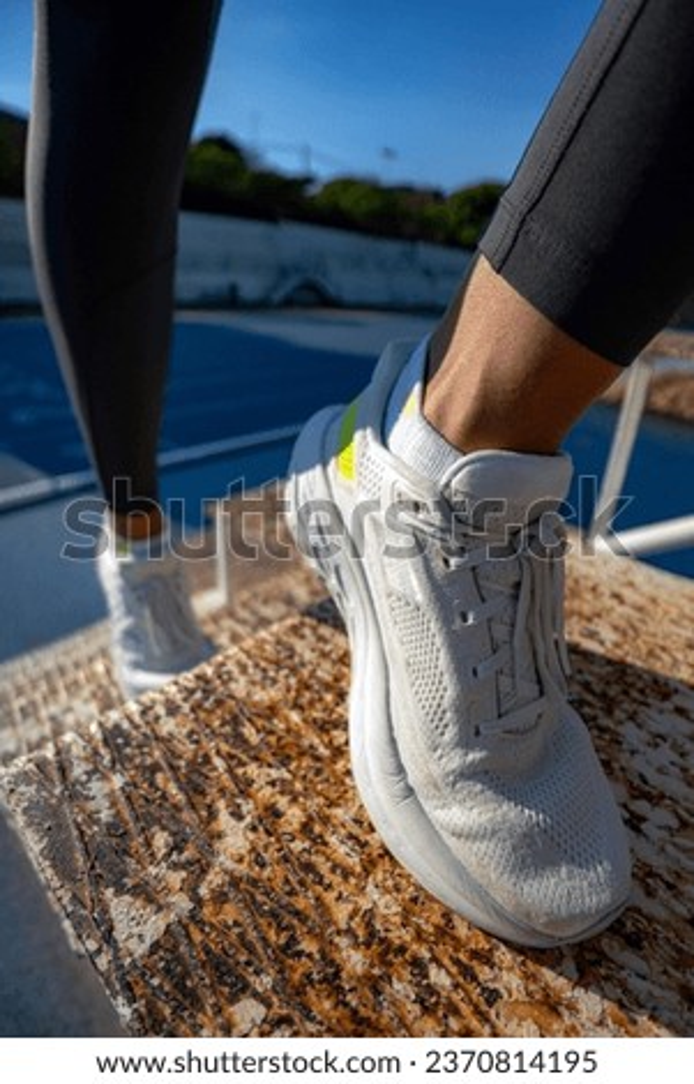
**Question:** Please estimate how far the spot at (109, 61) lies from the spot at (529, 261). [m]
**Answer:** Approx. 0.210m

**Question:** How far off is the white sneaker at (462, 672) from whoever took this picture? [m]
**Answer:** Approx. 0.281m

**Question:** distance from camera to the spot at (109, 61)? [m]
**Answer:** Approx. 0.299m

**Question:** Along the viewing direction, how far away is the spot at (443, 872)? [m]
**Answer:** Approx. 0.271m

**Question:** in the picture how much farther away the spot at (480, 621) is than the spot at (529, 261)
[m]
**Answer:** Approx. 0.055m

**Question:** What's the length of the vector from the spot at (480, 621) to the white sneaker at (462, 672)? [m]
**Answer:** Approx. 0.022m

